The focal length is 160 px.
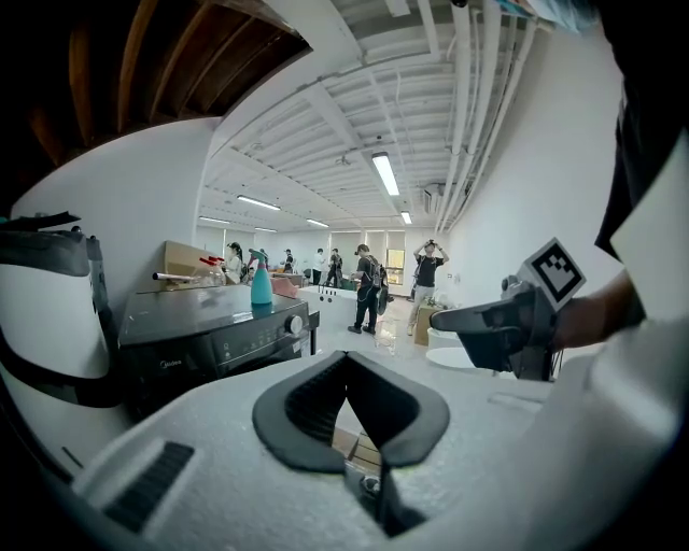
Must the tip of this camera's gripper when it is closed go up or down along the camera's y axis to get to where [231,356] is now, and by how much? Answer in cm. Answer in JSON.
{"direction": "down", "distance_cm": 16.2}

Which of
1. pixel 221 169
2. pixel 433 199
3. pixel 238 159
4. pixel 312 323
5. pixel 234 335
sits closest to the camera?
pixel 234 335

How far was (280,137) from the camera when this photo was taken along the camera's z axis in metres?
1.714

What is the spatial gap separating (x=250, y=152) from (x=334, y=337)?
10.818 ft

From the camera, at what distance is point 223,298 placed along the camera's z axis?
55.0 centimetres

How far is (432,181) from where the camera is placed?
2.630 m

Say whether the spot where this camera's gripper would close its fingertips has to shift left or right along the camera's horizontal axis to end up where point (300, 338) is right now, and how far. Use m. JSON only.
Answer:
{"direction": "left", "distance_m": 0.177}

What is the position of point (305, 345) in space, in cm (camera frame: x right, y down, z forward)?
(-16.0, 30.0, 62.1)

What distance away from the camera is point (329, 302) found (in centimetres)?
325.5

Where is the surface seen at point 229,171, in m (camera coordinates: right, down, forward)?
(-2.174, -1.924, 2.421)

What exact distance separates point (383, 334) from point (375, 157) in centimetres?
279.8

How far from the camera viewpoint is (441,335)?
6.345ft

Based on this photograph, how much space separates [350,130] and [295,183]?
6.476 ft

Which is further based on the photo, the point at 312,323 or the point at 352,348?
the point at 352,348

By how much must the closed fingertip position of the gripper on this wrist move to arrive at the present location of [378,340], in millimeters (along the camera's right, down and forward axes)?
(570, 1106, 2513)

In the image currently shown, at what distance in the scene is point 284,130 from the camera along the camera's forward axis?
5.236 ft

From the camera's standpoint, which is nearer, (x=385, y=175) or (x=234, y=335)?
(x=234, y=335)

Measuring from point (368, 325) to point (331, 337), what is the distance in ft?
2.372

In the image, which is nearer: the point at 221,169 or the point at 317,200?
the point at 221,169

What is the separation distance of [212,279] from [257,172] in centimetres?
234.6

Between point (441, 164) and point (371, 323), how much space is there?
2915 mm

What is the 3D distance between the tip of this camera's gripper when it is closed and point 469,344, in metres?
0.175

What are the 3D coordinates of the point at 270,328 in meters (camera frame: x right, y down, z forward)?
(-0.226, 0.172, 0.460)

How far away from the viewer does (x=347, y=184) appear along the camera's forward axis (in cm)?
318.0

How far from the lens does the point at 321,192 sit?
11.934 feet

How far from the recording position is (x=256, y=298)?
547mm

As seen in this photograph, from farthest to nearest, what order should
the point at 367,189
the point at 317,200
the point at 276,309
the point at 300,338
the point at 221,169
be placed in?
1. the point at 317,200
2. the point at 367,189
3. the point at 221,169
4. the point at 300,338
5. the point at 276,309
